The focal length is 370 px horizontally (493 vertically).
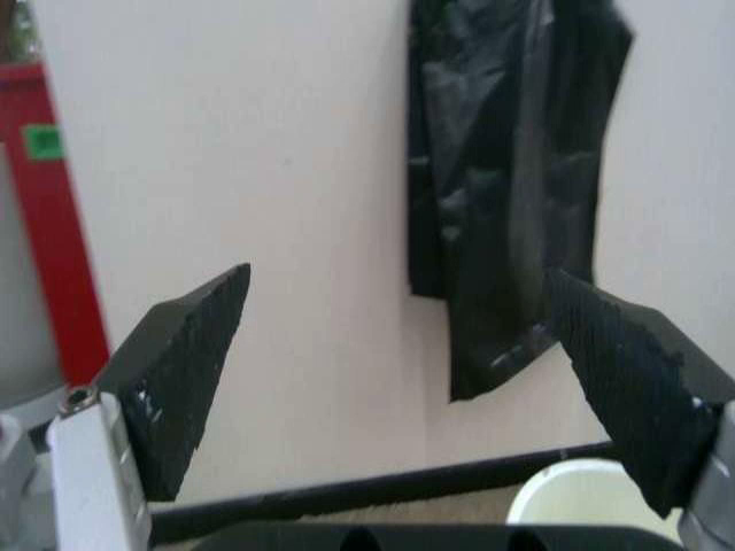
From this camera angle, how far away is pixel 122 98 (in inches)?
17.80

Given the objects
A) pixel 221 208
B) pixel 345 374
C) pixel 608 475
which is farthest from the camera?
pixel 345 374

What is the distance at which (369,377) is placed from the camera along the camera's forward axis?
628mm

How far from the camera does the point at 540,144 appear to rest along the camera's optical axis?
50.8 centimetres

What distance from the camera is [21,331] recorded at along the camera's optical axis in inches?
27.40

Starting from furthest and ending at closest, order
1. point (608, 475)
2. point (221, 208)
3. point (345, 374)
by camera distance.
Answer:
point (345, 374) → point (221, 208) → point (608, 475)

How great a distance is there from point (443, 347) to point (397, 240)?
0.17m

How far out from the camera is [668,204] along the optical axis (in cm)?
61.7

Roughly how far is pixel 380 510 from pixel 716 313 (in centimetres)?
69.4

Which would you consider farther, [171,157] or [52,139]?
[52,139]

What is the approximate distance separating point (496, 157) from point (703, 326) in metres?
0.57

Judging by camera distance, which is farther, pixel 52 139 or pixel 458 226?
pixel 52 139

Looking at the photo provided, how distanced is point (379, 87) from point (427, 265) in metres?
0.19

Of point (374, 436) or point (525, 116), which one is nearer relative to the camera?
point (525, 116)

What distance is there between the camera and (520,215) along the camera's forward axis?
0.51m

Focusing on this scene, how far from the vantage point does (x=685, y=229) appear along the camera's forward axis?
636mm

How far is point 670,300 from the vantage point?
67.6cm

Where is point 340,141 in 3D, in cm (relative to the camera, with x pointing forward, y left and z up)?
(50.9, 3.6, 13.7)

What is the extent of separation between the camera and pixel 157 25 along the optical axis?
436 mm

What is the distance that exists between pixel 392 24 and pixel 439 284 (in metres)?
0.26

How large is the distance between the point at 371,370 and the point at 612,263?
1.427ft

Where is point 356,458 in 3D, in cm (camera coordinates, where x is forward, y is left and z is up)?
(67.4, 1.8, -24.9)

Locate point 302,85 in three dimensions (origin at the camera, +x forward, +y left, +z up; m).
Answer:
(0.480, 0.083, 0.185)
